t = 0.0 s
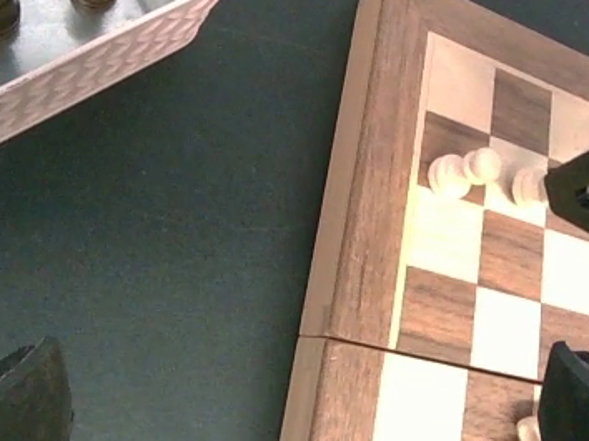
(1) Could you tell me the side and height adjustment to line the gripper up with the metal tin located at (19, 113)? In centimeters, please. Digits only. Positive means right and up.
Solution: -8.4, 0.2
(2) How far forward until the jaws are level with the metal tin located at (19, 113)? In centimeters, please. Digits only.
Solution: 10.1
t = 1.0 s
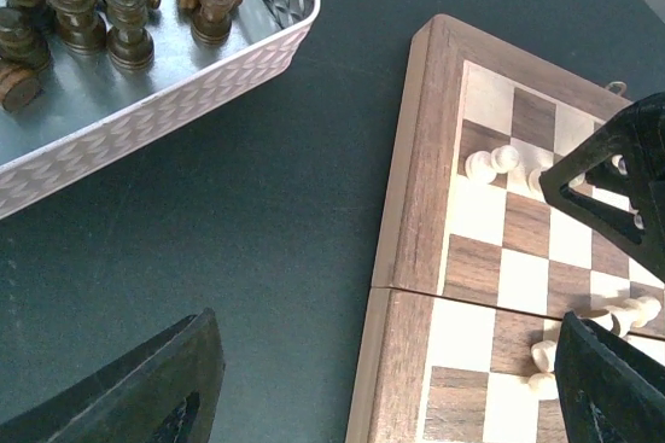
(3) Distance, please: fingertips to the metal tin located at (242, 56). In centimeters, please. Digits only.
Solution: 11.9
